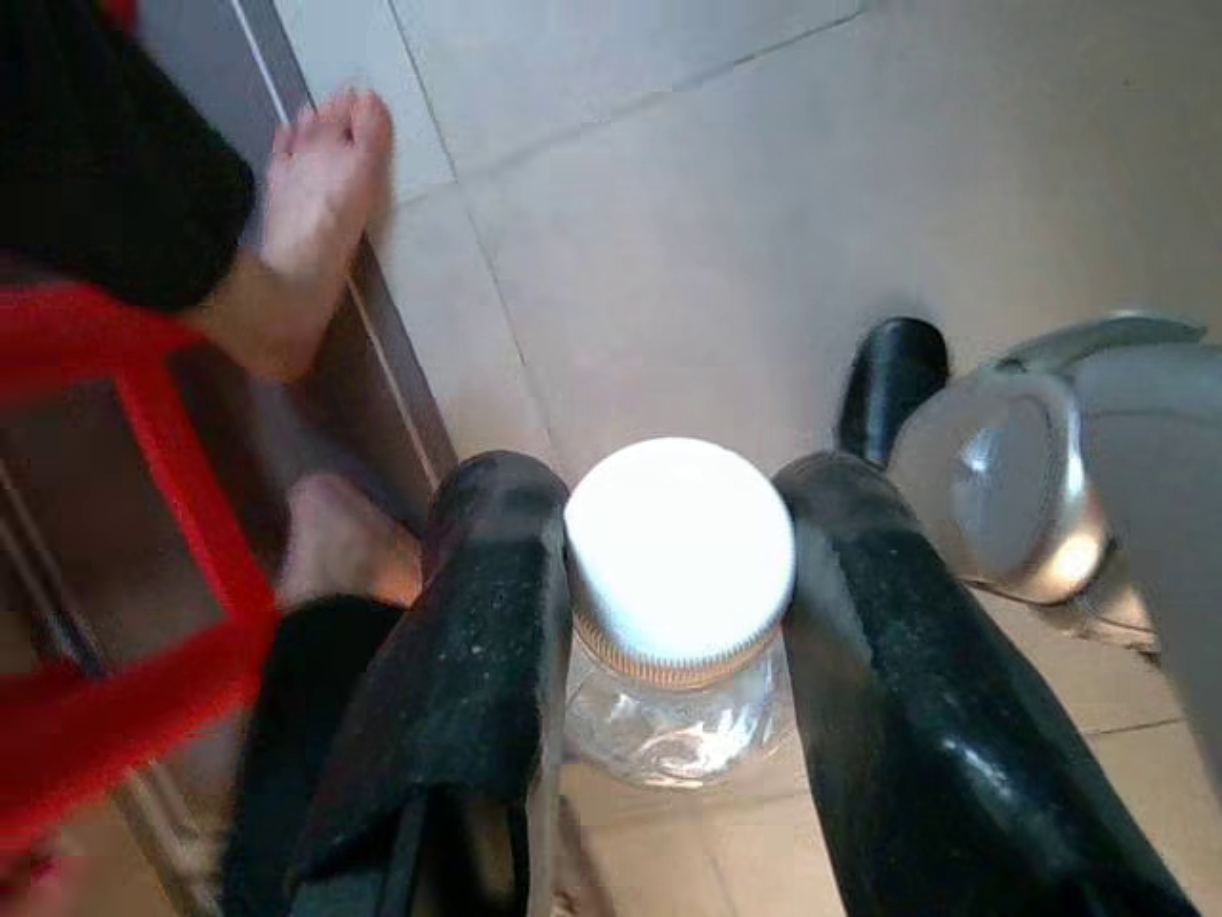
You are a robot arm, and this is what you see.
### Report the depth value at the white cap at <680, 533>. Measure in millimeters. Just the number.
85

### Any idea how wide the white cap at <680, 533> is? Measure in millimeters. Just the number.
24

